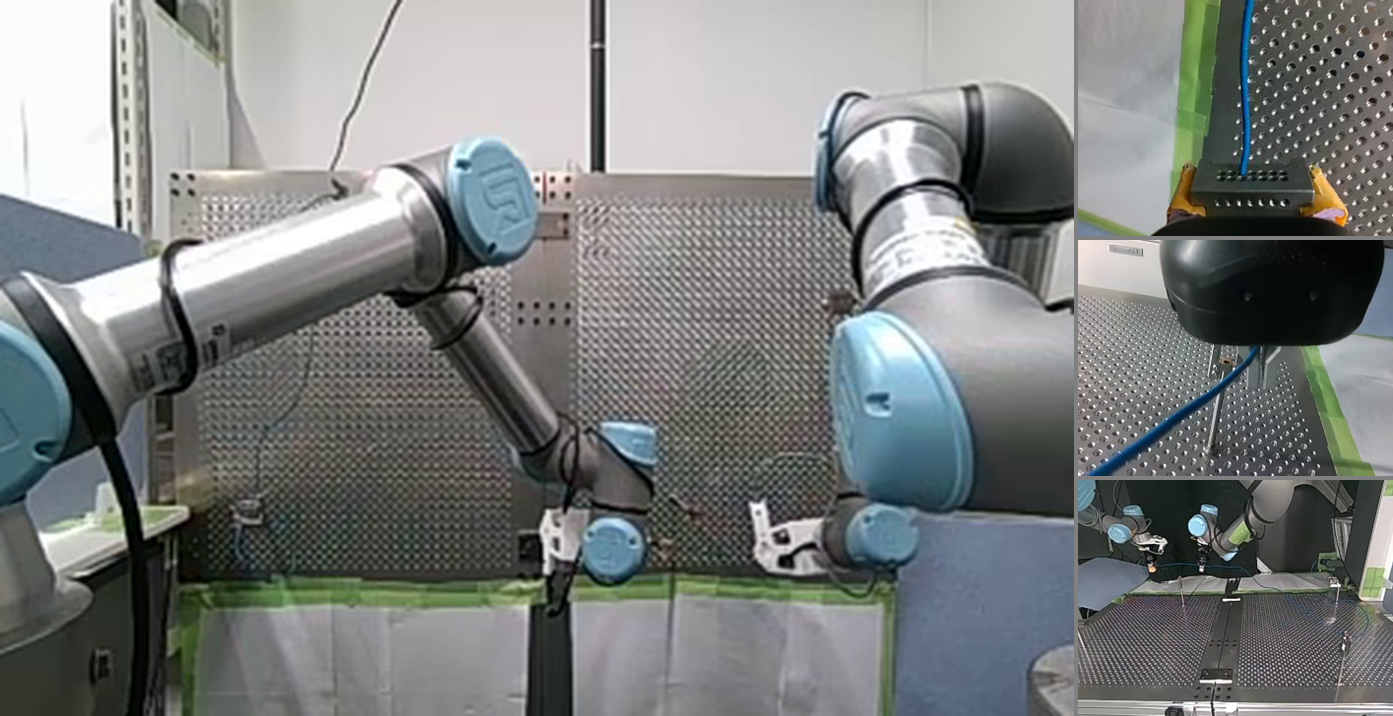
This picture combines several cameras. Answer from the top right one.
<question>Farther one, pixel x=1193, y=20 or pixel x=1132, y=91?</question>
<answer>Of the two, pixel x=1193, y=20 and pixel x=1132, y=91, the farther is pixel x=1132, y=91.</answer>
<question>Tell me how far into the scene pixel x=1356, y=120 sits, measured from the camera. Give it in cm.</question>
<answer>The depth of pixel x=1356, y=120 is 32.5 cm.</answer>
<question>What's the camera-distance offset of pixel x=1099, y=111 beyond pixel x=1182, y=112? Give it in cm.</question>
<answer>The range offset of pixel x=1099, y=111 beyond pixel x=1182, y=112 is 7.2 cm.</answer>
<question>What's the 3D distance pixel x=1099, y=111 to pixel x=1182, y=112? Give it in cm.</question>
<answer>The distance of pixel x=1099, y=111 from pixel x=1182, y=112 is about 14.3 cm.</answer>
